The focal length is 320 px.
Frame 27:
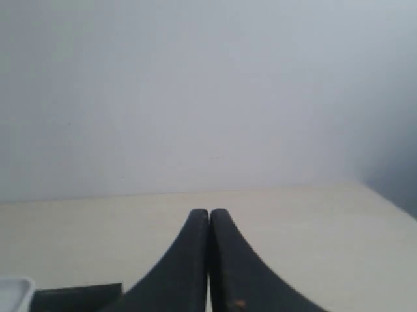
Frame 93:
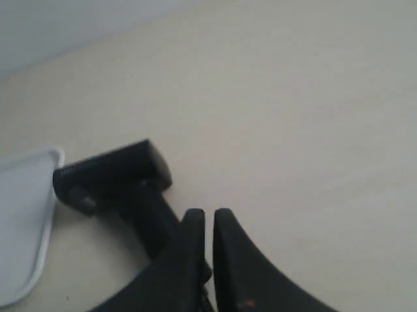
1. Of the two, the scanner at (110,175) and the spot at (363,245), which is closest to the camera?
spot at (363,245)
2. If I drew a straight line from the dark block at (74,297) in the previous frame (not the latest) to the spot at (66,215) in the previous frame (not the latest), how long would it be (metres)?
0.335
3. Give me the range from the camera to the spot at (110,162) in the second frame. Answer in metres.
0.292
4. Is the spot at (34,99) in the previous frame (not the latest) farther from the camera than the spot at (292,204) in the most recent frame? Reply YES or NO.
YES
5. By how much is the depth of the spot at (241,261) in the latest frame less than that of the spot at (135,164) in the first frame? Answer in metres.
0.629
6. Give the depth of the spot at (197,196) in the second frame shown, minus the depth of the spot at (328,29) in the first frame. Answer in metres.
-0.309
